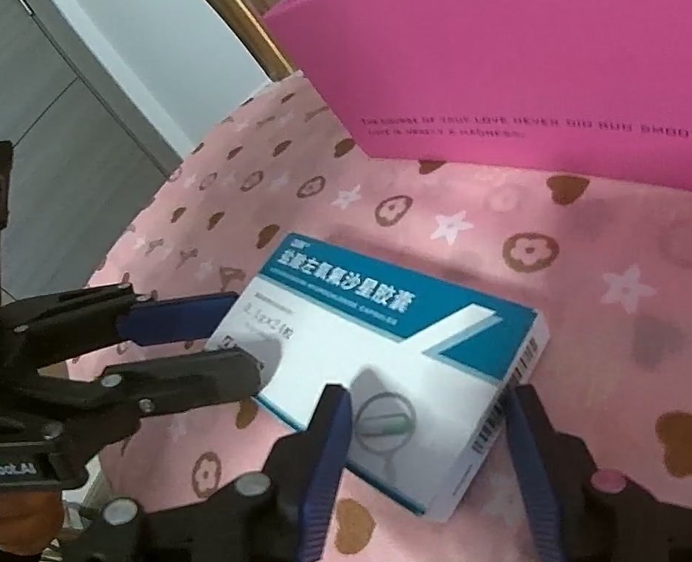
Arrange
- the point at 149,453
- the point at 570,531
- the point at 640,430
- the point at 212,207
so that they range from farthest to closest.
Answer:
1. the point at 212,207
2. the point at 149,453
3. the point at 640,430
4. the point at 570,531

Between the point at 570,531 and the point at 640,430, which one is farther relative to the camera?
the point at 640,430

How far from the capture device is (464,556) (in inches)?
4.22

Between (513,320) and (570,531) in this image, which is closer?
(570,531)

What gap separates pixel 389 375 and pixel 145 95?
141.0cm

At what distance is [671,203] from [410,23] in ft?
0.37

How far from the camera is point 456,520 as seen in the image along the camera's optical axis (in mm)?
115

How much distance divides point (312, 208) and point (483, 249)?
0.12 m

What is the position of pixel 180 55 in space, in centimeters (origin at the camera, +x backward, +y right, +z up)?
(-91.4, -40.5, 51.5)

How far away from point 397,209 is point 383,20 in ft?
0.32

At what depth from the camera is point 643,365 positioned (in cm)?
10.9

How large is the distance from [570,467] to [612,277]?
3.26 inches

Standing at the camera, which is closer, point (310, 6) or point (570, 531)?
point (570, 531)

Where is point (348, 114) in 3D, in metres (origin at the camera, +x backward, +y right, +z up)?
(-0.209, -0.001, 0.080)

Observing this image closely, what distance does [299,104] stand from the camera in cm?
38.7

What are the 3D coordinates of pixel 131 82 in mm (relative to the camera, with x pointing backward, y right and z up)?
(-1184, -682, 593)

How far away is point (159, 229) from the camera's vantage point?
39.4 centimetres

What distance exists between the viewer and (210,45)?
79.7 centimetres

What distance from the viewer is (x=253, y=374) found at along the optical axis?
0.14 meters

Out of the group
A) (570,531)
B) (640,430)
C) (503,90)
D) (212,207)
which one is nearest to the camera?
(570,531)

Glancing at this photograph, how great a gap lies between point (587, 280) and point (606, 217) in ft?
0.10

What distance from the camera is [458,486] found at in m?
0.11

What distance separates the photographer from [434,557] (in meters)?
0.11
